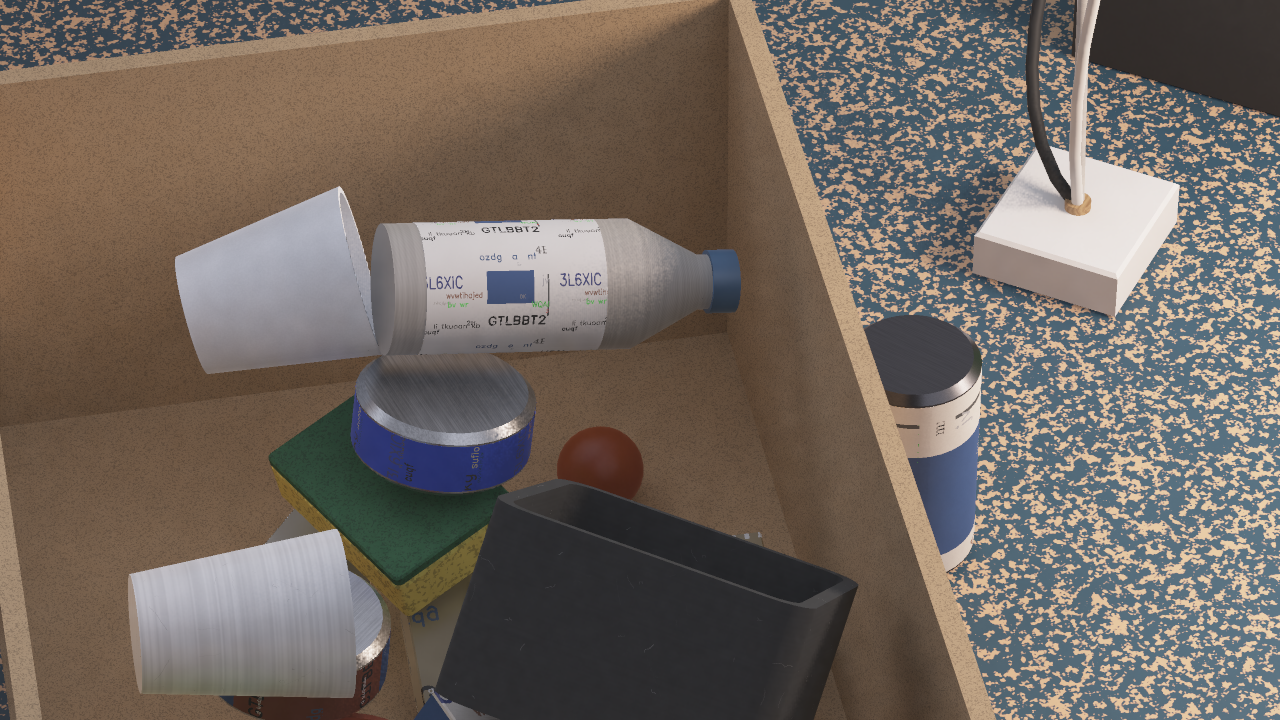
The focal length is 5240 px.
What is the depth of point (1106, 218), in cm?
271.9
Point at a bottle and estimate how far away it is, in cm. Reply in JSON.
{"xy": [537, 285], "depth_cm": 242.3}
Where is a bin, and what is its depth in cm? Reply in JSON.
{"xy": [637, 617], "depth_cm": 218.2}
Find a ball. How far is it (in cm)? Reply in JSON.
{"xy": [602, 461], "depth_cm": 256.3}
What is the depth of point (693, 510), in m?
2.592
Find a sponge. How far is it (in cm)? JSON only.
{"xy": [381, 514], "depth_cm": 245.5}
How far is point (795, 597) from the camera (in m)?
2.317
